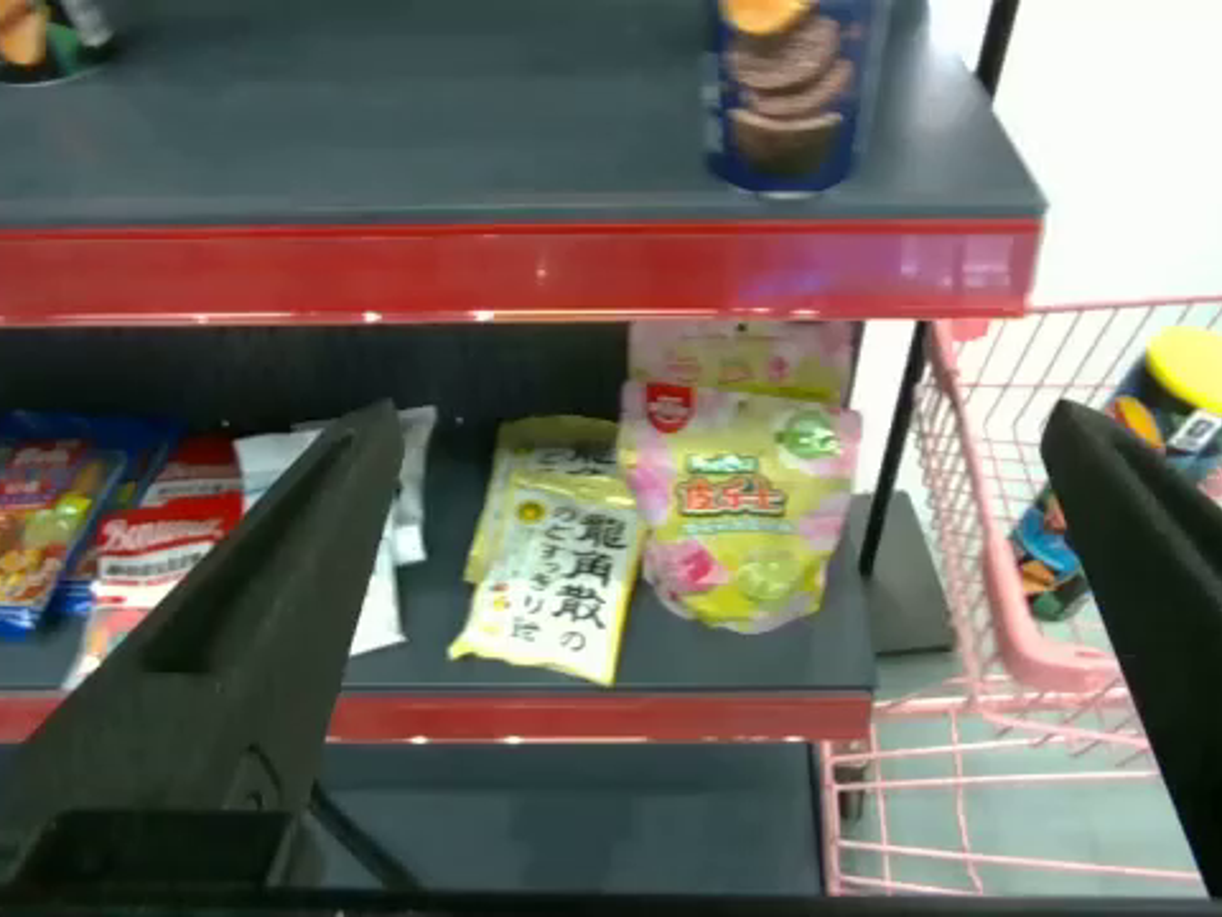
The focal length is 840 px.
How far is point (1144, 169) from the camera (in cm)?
227.1
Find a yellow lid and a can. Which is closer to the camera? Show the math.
Yellow lid: pixel (1207, 368), depth ≈ 45.1 cm
Can: pixel (795, 49), depth ≈ 30.5 cm
Depths: 30.5 < 45.1
Closer to the camera: can
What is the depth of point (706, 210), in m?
0.342
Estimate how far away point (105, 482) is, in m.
0.767
